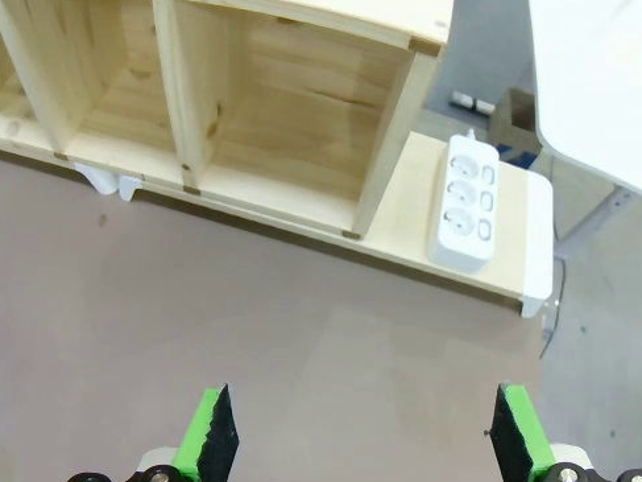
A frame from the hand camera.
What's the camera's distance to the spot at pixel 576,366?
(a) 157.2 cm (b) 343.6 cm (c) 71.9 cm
a
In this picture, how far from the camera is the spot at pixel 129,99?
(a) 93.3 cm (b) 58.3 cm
b
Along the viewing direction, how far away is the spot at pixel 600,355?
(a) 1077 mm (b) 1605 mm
b
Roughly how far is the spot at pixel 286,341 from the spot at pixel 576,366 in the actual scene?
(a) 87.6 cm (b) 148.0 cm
b
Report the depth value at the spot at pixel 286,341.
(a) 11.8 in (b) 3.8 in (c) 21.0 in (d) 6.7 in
c
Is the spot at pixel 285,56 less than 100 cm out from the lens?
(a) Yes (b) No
a
